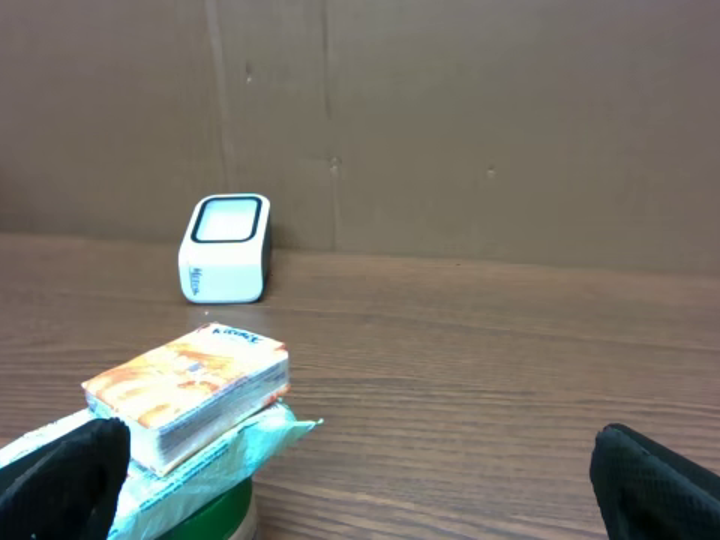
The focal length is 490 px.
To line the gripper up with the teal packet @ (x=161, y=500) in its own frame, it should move 8 centimeters to the left and 9 centimeters down.
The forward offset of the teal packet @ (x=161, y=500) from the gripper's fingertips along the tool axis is 6 centimeters.
